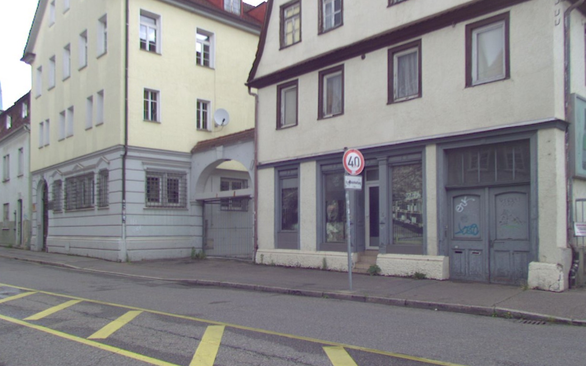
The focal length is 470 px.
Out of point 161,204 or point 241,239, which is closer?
point 161,204

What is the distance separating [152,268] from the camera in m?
17.1

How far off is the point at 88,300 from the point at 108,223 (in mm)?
10185

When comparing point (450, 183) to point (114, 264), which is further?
point (114, 264)

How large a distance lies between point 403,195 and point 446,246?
1.92m

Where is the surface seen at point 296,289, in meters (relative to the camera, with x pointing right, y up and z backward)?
(0.07, -2.54, -11.47)

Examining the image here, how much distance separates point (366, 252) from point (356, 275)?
3.41ft

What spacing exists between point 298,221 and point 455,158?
5.43 m

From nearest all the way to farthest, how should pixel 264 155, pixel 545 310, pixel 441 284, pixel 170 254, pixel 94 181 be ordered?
pixel 545 310, pixel 441 284, pixel 264 155, pixel 170 254, pixel 94 181

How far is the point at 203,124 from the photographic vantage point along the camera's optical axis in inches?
850

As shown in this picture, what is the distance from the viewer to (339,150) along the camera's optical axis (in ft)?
48.9

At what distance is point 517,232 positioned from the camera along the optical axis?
1129cm

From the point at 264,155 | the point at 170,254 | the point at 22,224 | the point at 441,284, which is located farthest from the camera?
the point at 22,224

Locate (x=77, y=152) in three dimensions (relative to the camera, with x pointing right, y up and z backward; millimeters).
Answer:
(-9959, 1350, -21676)

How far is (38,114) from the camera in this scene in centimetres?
2607

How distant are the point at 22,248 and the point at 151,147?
562 inches

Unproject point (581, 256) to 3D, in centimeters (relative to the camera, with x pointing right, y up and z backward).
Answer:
(635, -159, -1063)

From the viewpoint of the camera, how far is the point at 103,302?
9.46 m

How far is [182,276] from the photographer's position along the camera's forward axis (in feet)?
48.1

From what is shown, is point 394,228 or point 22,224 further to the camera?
point 22,224

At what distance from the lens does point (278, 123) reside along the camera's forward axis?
17.0m

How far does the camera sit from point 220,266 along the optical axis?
17638mm

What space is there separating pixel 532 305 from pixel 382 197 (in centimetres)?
545
